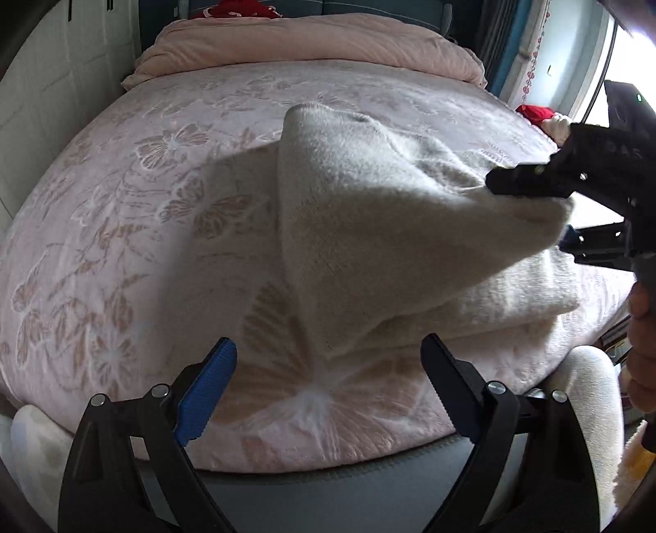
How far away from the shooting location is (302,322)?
0.161 m

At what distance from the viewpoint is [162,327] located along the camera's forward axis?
5.62 inches

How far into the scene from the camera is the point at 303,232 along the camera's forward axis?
0.488 feet

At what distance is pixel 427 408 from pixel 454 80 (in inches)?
57.23

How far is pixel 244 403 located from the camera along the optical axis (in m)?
0.129

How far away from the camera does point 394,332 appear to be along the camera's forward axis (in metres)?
0.155

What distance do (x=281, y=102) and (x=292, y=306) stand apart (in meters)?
0.401

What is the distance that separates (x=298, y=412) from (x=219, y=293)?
9.5 cm

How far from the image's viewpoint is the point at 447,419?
0.137m

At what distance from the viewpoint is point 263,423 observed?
125 mm

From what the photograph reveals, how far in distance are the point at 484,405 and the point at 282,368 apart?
0.115 metres

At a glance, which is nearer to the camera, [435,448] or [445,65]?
[435,448]

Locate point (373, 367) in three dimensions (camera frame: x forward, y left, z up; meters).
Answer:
(0.152, -0.030, -0.064)

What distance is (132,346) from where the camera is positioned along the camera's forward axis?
0.428 ft

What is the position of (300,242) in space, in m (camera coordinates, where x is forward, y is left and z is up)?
(0.149, 0.016, 0.014)

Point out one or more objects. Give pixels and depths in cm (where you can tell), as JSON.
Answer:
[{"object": "cream fuzzy knit garment", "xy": [369, 230], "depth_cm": 13.8}, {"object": "rolled pink quilt", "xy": [308, 41]}, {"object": "pink flowered bedspread", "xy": [123, 205], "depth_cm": 19.9}]

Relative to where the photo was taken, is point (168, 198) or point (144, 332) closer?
point (144, 332)

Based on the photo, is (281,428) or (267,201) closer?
(281,428)
